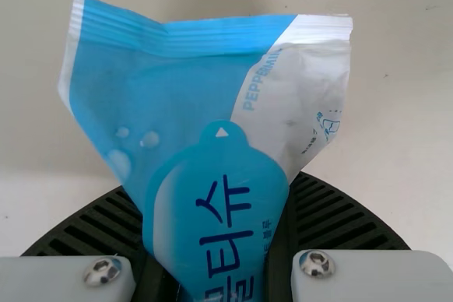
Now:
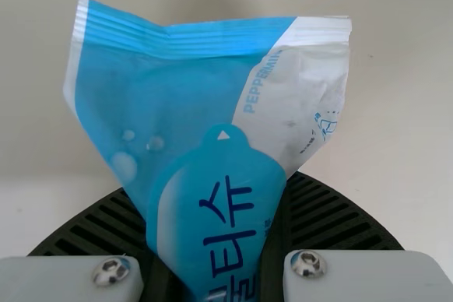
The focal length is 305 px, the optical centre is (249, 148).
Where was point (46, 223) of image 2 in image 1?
[42, 223]
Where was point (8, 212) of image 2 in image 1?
[6, 209]
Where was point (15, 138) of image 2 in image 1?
[13, 137]
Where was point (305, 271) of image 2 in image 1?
moved
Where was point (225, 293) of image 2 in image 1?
moved
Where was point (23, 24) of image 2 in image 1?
[23, 21]
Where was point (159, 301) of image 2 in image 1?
on the gripper
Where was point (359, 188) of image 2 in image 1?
hidden
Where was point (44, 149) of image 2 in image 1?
[42, 149]
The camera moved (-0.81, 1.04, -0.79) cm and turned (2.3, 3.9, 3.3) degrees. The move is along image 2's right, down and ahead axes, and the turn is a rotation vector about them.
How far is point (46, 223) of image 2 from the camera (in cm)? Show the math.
Same point in image 1: (42, 223)
Lens distortion: small
Without the rotation = (42, 223) rotated by (-2.3, -3.9, -3.3) degrees = (13, 254)
Shift in x = 13 − 46 = -33 px
Pixels from centre = 13 − 249 = -236 px
Depth = (focal length × move right − pixels from centre × move ahead) / shift = (305 × (-0.81) − (-236) × (-0.79)) / (-33) = (-247.05 − 186.44) / (-33) = -433.49 / (-33) = 13.1 cm
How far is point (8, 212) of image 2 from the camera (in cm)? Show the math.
Same point in image 1: (6, 209)
Lens distortion: small
Without the rotation = (6, 209) rotated by (-2.3, -3.9, -3.3) degrees = (-28, 241)
Shift in x = -28 − 8 = -36 px
Pixels from centre = -28 − 249 = -277 px
Depth = (focal length × move right − pixels from centre × move ahead) / shift = (305 × (-0.81) − (-277) × (-0.79)) / (-36) = (-247.05 − 218.83) / (-36) = -465.88 / (-36) = 12.9 cm
